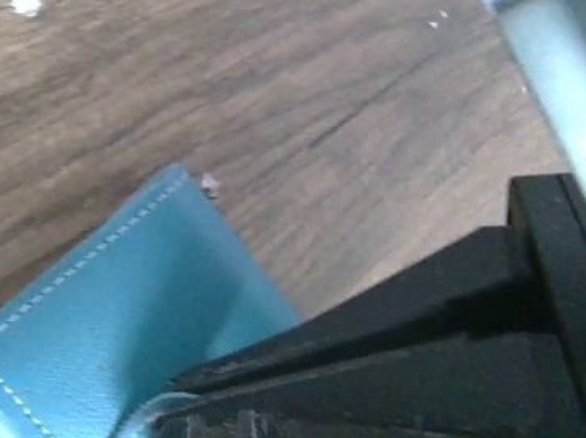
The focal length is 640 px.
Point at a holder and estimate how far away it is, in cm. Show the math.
Position in the image: (116, 315)
Opposite edges: (34, 283), (168, 410)
Size in the image = √((168 - 34)² + (410 - 283)²) = 185 px
True size ≈ 4.0 cm
Distance from the camera = focal length · true size / size in the image = 640 · 4.0 / 185 = 13.8 cm
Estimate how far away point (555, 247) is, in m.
0.109
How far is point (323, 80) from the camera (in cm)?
20.5
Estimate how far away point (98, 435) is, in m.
0.136
